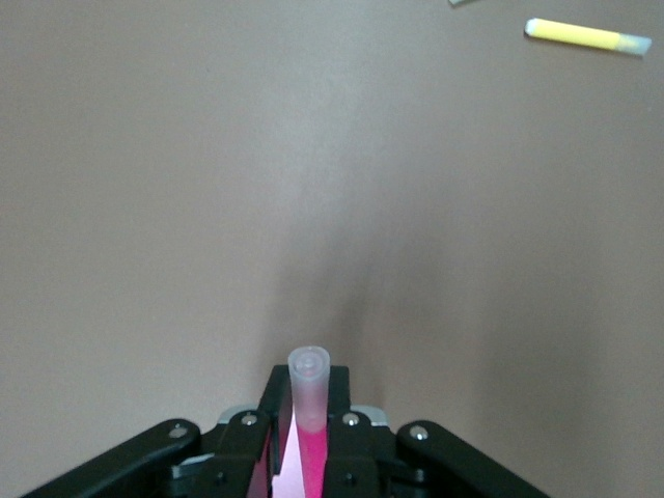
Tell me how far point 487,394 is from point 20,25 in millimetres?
536

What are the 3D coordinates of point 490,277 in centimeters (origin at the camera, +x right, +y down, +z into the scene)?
(13.3, 2.1, 34.5)

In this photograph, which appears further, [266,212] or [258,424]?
[266,212]

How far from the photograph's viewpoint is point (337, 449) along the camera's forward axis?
0.103m

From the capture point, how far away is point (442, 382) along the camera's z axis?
0.316 metres

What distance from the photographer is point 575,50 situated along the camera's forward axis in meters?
0.427

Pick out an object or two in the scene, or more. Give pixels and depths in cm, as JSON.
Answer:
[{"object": "pink marker", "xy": [308, 416], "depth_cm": 15.3}]

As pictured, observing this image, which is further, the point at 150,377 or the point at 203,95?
the point at 203,95

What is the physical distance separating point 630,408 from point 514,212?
184mm

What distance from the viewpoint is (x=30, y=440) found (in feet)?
0.929

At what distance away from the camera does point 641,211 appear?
1.231ft

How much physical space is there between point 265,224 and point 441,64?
246 millimetres

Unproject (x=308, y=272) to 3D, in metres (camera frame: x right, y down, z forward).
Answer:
(-0.022, 0.016, 0.334)

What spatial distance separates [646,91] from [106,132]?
21.16 inches

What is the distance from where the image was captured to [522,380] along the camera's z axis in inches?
12.66

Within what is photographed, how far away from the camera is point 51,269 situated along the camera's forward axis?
318 millimetres

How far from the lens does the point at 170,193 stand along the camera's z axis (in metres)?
0.344

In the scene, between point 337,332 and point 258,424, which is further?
point 337,332
